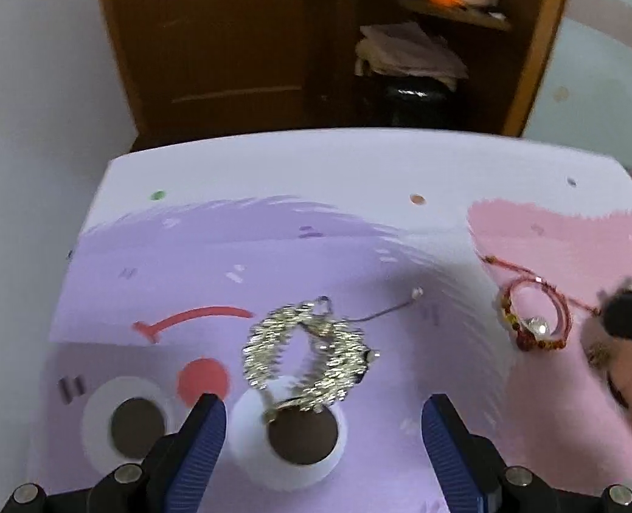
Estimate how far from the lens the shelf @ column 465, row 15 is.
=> ~70.1 cm
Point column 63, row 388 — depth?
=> ~20.5 cm
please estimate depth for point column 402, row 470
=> ~18.0 cm
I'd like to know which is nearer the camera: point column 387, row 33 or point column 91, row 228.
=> point column 91, row 228
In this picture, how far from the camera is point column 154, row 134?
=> ~153.7 cm
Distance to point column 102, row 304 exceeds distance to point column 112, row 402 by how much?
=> ~4.8 cm
